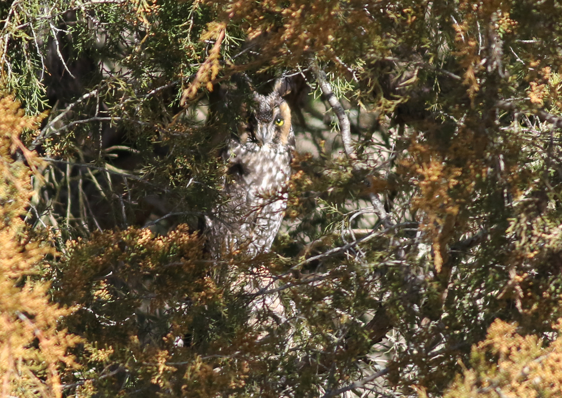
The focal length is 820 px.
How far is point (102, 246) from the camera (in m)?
1.067
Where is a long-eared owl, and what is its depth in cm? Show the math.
Location: (256, 178)
Opposite edges: (234, 250), (283, 78)
Size in pixels = √((283 − 234)² + (250 − 78)²) = 179 px
Physical size ≈ 30.0 cm
Distance from the camera = focal length × physical size ÷ size in pixels = 820 × 30.0 ÷ 179 = 137.4 cm
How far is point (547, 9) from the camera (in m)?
0.838
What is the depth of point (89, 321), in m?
1.066
